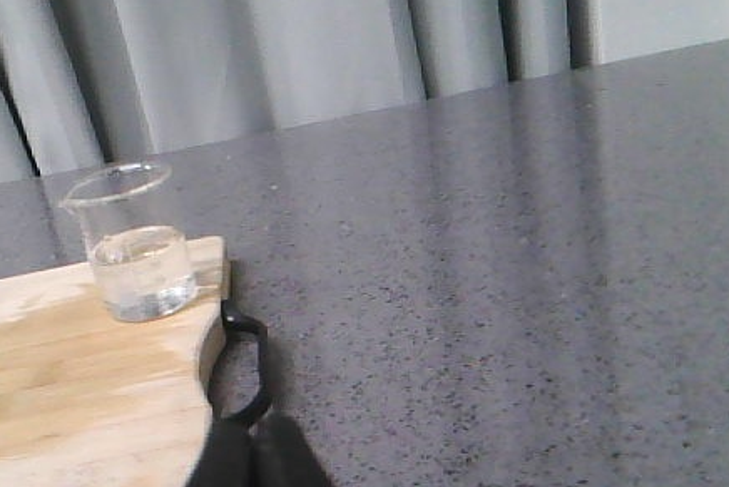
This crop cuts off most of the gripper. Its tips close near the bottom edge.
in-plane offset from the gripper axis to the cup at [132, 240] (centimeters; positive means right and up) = [-5, -5]
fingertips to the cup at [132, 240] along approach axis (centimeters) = 24
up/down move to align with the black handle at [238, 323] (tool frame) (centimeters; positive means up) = -8
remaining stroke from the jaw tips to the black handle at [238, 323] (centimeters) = 23
